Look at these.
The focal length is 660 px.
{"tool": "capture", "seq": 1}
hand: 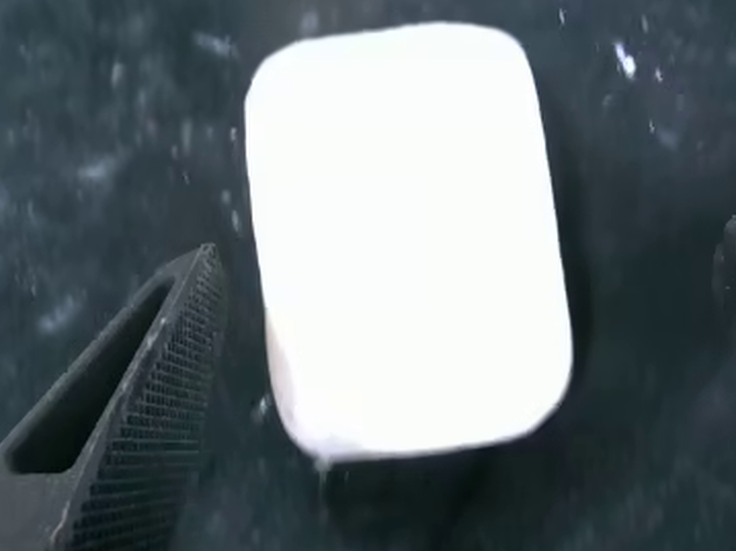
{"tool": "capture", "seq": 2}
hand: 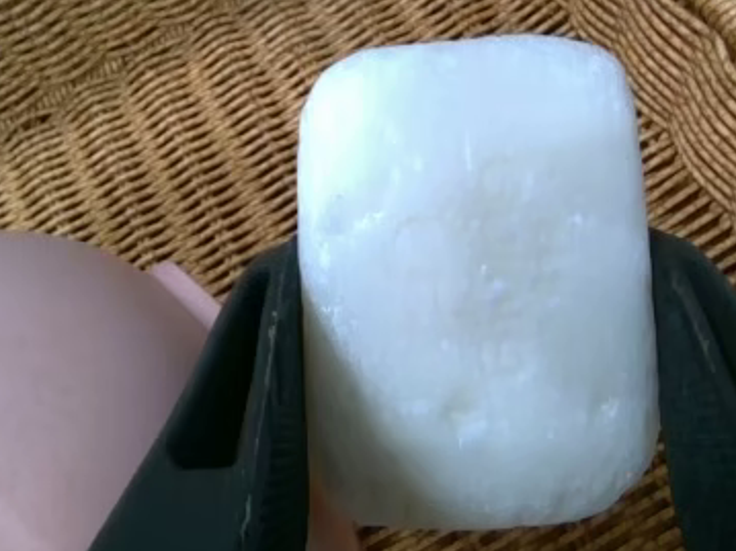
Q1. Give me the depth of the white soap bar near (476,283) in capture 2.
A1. ~11.1 cm.

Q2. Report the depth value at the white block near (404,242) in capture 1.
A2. ~13.3 cm.

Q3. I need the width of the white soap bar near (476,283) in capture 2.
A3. ~6.0 cm.

